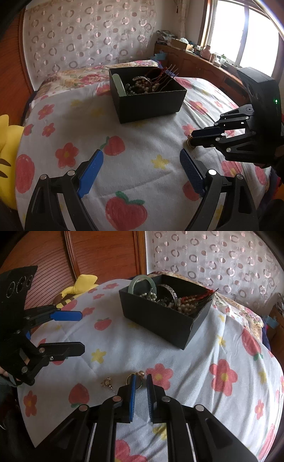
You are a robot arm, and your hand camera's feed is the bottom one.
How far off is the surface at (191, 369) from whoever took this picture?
13.2 centimetres, roughly.
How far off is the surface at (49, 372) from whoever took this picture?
14.0 centimetres, roughly.
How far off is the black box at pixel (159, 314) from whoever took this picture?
13.2 centimetres, roughly.
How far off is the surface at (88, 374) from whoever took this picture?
13.6 centimetres, roughly.
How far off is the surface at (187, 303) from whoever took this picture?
15.7 centimetres, roughly.
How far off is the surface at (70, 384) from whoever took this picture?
12.8 centimetres, roughly.
